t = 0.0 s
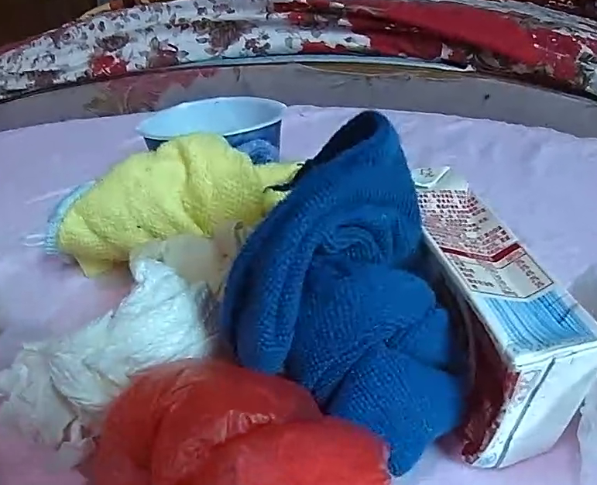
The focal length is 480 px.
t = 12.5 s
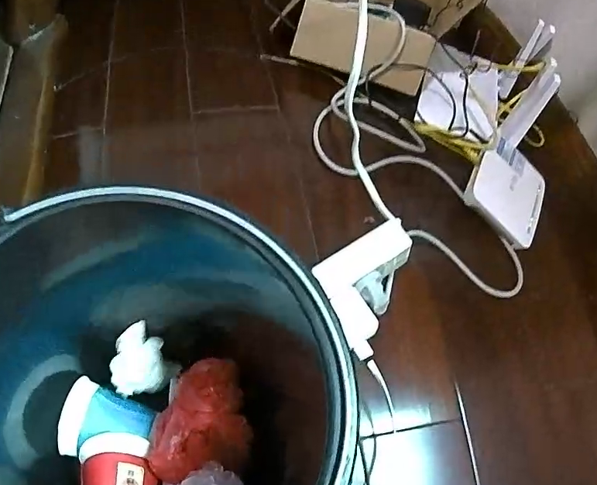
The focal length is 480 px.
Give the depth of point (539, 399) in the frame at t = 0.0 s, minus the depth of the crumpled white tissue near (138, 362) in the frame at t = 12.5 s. -0.253 metres
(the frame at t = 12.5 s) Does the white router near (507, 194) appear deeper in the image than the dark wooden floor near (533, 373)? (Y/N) Y
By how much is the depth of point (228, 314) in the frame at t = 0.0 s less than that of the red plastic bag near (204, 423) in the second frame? 0.218 metres
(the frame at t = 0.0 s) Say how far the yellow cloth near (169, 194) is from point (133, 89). 0.391 metres
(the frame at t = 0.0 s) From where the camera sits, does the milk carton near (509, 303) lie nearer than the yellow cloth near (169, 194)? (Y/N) Y
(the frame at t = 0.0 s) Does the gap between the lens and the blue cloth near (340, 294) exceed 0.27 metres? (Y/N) N
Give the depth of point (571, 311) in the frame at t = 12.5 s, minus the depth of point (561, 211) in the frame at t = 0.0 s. 0.300 metres
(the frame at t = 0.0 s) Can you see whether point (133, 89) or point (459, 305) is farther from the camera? Point (133, 89)
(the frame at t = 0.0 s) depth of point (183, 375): 0.113 metres
